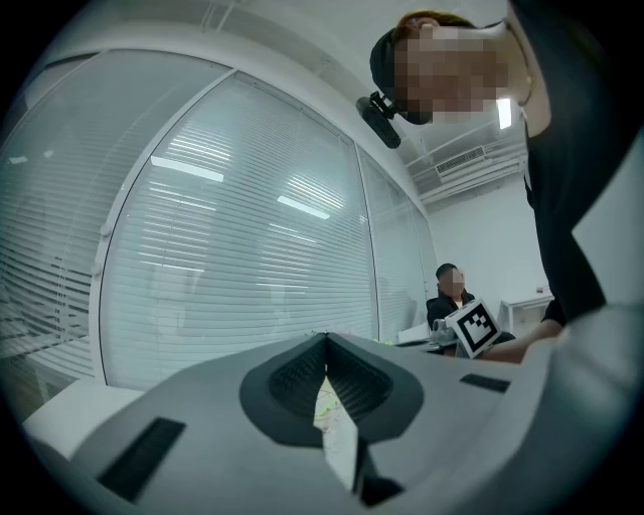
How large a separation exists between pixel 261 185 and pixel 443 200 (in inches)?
121.29

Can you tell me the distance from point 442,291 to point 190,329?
1350 millimetres

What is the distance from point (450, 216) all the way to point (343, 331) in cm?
279.9

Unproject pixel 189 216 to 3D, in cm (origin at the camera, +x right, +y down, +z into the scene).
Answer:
(-37.4, -11.3, 33.8)

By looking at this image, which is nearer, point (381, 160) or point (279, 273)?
point (279, 273)

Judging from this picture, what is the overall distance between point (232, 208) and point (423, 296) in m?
1.743

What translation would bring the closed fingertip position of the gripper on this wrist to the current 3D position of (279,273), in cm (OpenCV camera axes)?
(-15.5, 0.1, 38.5)

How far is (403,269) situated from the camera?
3.762 ft

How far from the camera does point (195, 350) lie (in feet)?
0.934

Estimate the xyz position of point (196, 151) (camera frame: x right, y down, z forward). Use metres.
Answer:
(-0.422, -0.353, 0.357)

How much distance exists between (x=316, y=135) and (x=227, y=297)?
100.0 centimetres

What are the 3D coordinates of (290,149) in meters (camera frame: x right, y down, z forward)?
(-0.159, -0.521, 0.636)

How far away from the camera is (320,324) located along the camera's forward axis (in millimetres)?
559

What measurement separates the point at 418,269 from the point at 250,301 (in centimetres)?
156.7

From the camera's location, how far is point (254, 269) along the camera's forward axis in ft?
1.451

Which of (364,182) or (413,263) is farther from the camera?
(413,263)

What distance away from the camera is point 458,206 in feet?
6.716

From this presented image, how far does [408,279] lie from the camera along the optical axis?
118.3cm

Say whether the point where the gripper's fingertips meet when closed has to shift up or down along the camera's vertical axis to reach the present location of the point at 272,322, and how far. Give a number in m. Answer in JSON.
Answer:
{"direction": "down", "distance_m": 0.153}

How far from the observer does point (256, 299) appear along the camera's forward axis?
0.426 m

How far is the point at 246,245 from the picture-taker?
43.8cm

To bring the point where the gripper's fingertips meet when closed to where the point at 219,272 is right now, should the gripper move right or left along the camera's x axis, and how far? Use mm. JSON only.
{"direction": "left", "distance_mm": 295}

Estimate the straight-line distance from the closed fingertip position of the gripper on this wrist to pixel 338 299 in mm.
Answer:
557

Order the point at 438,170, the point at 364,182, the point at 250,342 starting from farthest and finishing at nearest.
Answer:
the point at 438,170
the point at 364,182
the point at 250,342

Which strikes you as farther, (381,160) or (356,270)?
(381,160)

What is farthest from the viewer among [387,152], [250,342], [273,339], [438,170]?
[438,170]

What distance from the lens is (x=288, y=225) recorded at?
1.817 feet
